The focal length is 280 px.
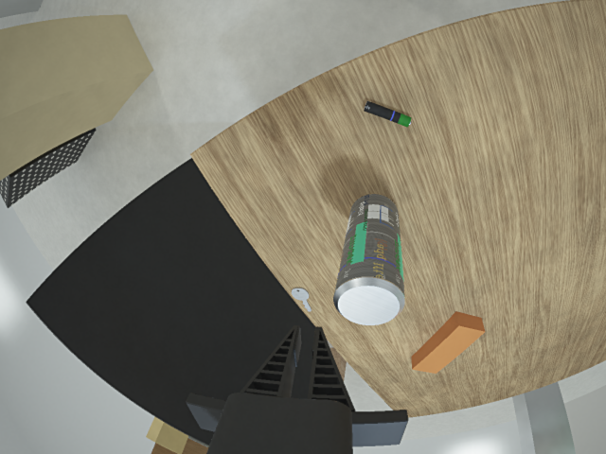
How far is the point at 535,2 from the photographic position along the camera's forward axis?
20.44 inches

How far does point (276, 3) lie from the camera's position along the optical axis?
820mm

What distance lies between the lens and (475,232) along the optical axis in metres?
0.277

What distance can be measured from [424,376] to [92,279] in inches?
27.33

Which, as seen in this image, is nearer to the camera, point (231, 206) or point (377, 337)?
point (231, 206)

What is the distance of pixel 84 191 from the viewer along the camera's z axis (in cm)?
168.9

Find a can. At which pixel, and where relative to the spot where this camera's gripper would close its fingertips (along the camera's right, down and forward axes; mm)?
(371,264), offset (46, -35, 41)

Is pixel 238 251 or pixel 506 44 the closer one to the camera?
pixel 506 44

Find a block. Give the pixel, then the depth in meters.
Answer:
[448, 342], 0.355 meters

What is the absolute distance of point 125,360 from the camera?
0.429 m

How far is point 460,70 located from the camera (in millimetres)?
192

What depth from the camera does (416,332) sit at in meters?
0.396

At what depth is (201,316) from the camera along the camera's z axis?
0.641 meters

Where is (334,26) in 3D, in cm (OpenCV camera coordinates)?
(9.3, -74.3, 83.1)

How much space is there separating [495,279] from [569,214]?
136mm

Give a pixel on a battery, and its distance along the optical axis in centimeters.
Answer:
[387,113], 22.6 centimeters

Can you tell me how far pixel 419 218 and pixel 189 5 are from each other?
4.240 feet

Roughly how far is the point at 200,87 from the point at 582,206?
133.4 centimetres

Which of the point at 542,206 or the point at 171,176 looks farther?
the point at 171,176

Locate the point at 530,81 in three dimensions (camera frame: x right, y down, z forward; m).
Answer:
(0.211, -0.142, 0.172)

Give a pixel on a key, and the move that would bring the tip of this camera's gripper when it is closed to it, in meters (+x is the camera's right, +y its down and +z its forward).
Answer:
(301,295), offset (-0.005, 0.039, 0.248)
